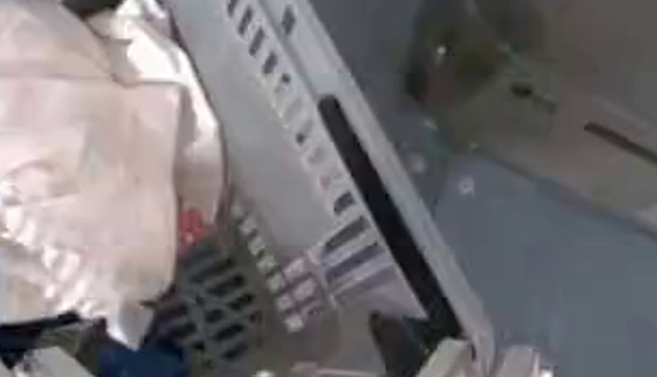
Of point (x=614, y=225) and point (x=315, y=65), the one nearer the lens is point (x=315, y=65).
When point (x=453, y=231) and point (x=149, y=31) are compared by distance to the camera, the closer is point (x=149, y=31).
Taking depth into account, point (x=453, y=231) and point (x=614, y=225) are 16.2 cm apart.
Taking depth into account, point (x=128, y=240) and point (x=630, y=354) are 46.7 cm apart.
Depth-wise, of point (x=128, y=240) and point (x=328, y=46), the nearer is point (x=328, y=46).
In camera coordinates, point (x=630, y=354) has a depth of 68.8 cm.
